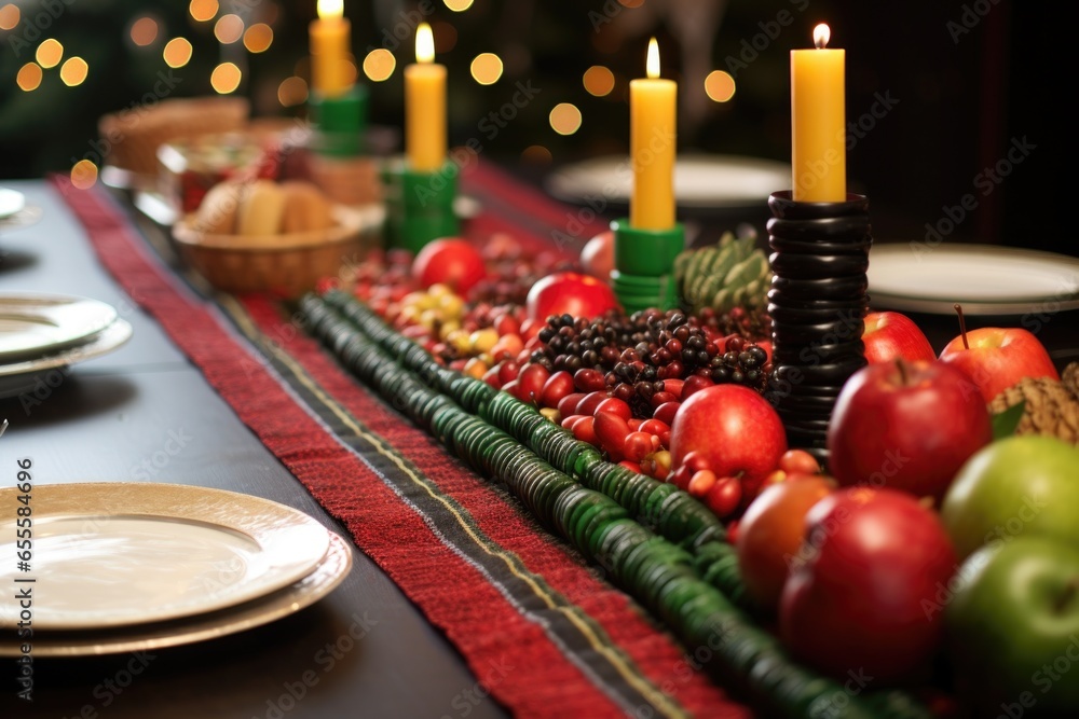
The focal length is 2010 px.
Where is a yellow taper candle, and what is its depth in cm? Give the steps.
Position in the image: (653, 146)
Opposite edges: (651, 227), (653, 38)
Size in pixels = √((653 − 651)² + (227 − 38)²) = 189 px
True size ≈ 12.2 cm
Depth = focal length × true size ÷ size in pixels = 2010 × 12.2 ÷ 189 = 129.7 cm
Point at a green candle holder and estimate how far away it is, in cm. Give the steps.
Position in the image: (419, 205)
Opposite edges: (409, 250), (425, 173)
Size in pixels = √((425 − 409)² + (250 − 173)²) = 79 px
True size ≈ 6.4 cm
Depth = focal length × true size ÷ size in pixels = 2010 × 6.4 ÷ 79 = 162.8 cm
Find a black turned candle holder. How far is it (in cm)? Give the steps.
Position in the image: (815, 309)
Opposite edges: (806, 450), (823, 204)
Size in pixels = √((823 − 806)² + (450 − 204)²) = 247 px
True size ≈ 13.0 cm
Depth = focal length × true size ÷ size in pixels = 2010 × 13.0 ÷ 247 = 105.8 cm
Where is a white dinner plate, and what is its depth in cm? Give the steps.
Position in the image: (687, 181)
Opposite edges: (547, 181), (789, 179)
Size in pixels = √((789 − 547)² + (181 − 179)²) = 242 px
True size ≈ 21.8 cm
Depth = focal length × true size ÷ size in pixels = 2010 × 21.8 ÷ 242 = 181.1 cm
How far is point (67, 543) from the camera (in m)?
1.02
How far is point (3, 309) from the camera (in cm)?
135.2
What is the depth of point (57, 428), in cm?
122.5
